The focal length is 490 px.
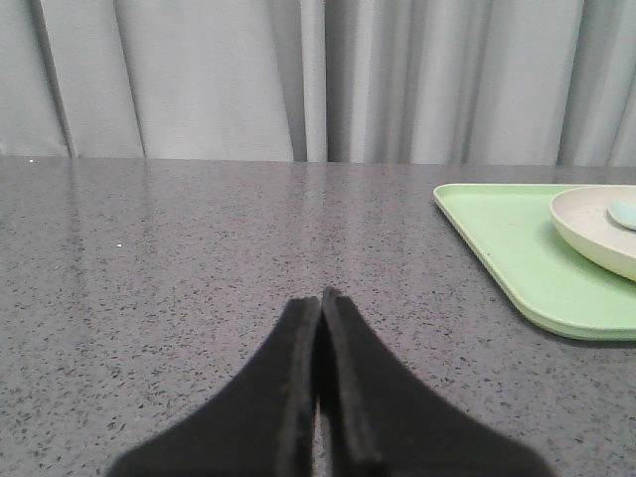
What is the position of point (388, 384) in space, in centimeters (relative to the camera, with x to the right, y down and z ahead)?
(1.1, 2.7, 7.7)

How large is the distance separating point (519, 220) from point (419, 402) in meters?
0.412

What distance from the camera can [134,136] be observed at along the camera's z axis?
629mm

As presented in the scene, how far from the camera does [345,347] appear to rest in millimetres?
92

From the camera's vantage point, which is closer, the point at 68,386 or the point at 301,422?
the point at 301,422

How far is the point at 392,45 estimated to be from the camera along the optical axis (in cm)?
61.7

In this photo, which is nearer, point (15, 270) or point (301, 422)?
point (301, 422)

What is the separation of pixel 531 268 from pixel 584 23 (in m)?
0.417

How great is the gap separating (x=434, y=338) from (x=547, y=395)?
6.2 centimetres

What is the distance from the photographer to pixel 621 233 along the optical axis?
16.23 inches

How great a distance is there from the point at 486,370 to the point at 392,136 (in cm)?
45.7

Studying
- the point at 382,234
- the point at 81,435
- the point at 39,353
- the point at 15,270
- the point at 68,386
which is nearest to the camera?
the point at 81,435

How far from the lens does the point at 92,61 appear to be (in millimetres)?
587

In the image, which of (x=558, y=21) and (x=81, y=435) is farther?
(x=558, y=21)

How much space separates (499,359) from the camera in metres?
0.259

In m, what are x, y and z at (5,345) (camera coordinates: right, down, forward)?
(-0.168, 0.069, 0.264)

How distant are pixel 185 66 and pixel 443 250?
1.315 feet

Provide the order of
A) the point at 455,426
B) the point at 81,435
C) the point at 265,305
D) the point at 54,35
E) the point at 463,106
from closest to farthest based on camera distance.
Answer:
the point at 455,426
the point at 81,435
the point at 265,305
the point at 54,35
the point at 463,106

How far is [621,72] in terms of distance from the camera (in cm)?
61.5

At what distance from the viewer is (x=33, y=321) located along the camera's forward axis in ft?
0.936

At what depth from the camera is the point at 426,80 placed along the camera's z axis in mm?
620

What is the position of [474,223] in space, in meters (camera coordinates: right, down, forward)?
(0.140, 0.006, 0.440)

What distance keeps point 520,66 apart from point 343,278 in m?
0.430
